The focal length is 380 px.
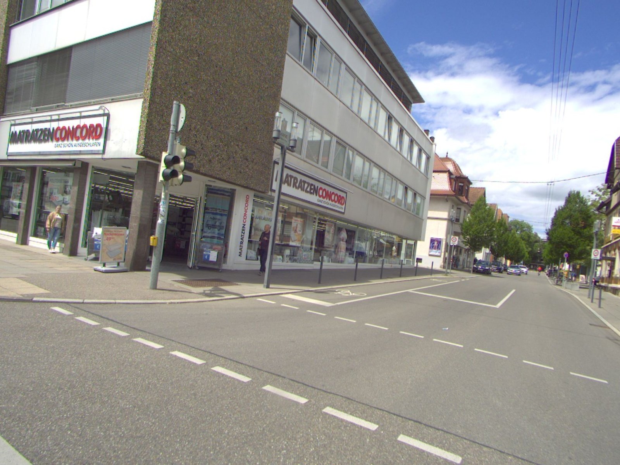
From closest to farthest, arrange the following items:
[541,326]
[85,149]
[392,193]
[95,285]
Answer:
[95,285]
[541,326]
[85,149]
[392,193]

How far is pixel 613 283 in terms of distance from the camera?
1209 inches

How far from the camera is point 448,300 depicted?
13.4m

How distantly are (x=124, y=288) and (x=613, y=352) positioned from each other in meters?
10.4

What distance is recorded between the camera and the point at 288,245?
18.4 metres

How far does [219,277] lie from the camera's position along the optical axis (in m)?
11.4

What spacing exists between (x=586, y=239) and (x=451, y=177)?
13.7 meters

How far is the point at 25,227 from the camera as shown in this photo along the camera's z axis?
13.7 m

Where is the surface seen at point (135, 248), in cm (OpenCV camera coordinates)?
(-465, 41, 1020)

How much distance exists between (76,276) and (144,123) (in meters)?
3.81

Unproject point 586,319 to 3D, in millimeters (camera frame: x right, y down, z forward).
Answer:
(9871, 2971, 13511)

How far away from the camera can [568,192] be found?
36.4 metres

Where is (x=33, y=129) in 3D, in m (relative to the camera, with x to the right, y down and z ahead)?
(-9.32, -3.35, 13.06)

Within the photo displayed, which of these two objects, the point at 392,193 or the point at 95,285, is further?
the point at 392,193

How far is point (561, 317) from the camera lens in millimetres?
12807

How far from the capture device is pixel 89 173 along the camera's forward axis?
12.2 meters

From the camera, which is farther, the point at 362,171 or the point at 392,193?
the point at 392,193

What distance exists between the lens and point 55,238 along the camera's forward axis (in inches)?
486

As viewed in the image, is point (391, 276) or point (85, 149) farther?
point (391, 276)

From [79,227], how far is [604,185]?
169 ft

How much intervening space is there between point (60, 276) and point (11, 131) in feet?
29.4

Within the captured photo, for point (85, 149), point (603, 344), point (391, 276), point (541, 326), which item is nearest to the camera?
point (603, 344)

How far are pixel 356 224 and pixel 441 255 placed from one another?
2018 centimetres
